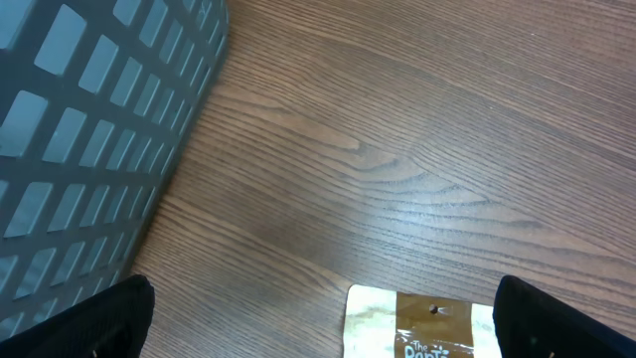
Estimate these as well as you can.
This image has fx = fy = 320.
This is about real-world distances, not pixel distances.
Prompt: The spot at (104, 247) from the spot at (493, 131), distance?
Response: A string stretched from the spot at (104, 247) to the spot at (493, 131) would measure 35.3 cm.

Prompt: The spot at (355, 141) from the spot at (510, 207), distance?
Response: A string stretched from the spot at (355, 141) to the spot at (510, 207) would measure 16.0 cm.

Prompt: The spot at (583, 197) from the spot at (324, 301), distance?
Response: A string stretched from the spot at (583, 197) to the spot at (324, 301) would measure 26.6 cm.

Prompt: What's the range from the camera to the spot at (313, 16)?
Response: The spot at (313, 16) sits 32.5 cm from the camera.

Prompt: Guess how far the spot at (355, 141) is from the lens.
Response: From the lens, the spot at (355, 141) is about 31.2 cm away.

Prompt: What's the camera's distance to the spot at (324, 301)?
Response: The camera is separated from the spot at (324, 301) by 30.0 cm.

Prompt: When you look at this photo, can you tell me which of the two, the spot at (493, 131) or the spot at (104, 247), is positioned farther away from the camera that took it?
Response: Between the spot at (493, 131) and the spot at (104, 247), the greater distance from the camera belongs to the spot at (493, 131).

